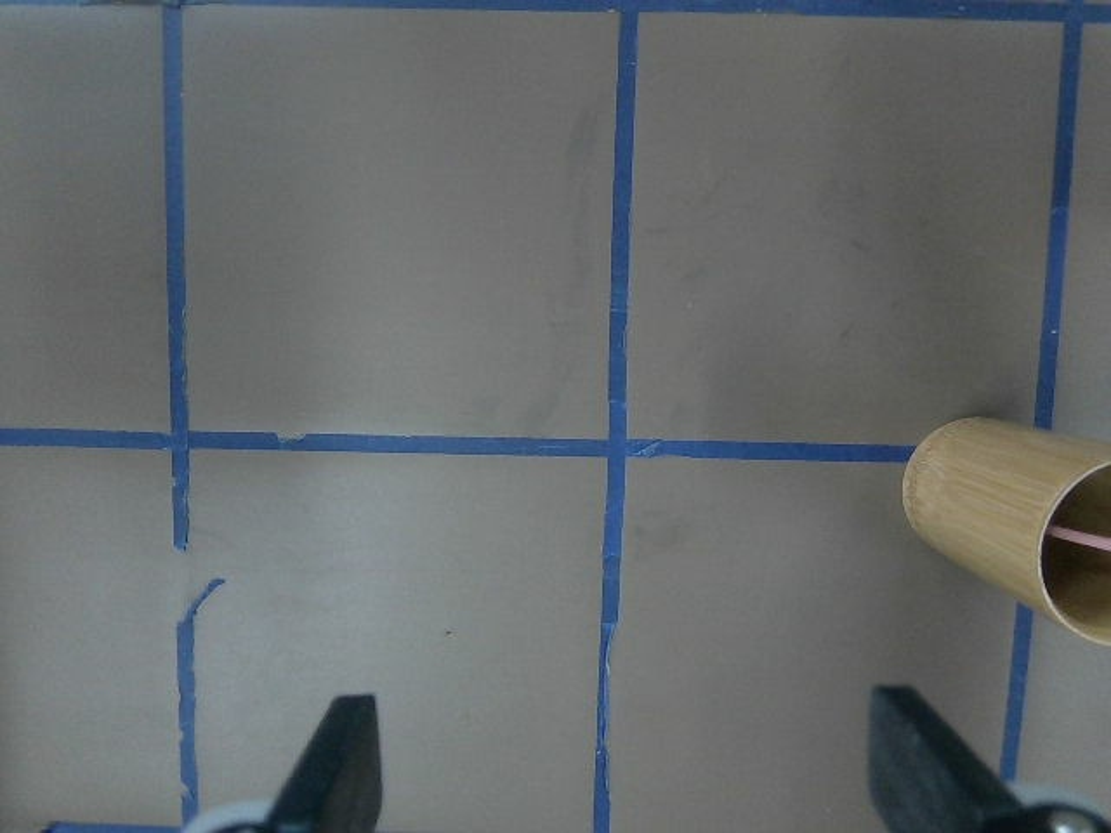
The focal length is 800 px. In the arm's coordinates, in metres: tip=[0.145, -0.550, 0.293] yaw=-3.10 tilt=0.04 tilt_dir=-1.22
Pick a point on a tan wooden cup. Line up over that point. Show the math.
Tan wooden cup: at (990, 485)
Spot straight below the gripper: (589, 492)
Error right in the image ≈ 0.182 m
Error up in the image ≈ 0.012 m
Image right, in the arm's axes = (cos(yaw), sin(yaw)) = (cos(-3.10), sin(-3.10)) = (-0.999, -0.042)
Image up, in the arm's axes = (-sin(yaw), cos(yaw)) = (0.042, -0.999)
Move = error right × image right + error up × image up = 0.182 × (-0.999, -0.042) + 0.012 × (0.042, -0.999) = (-0.181, -0.020) m
Target = tip + move = (0.145, -0.550) + (-0.181, -0.020) = (-0.036, -0.570) m
Distance to move = √((-0.181)² + (-0.020)²) = 0.182 m
Lined up to begin with (within 0.02 m)? 0.182 ≥ 0.02, so no
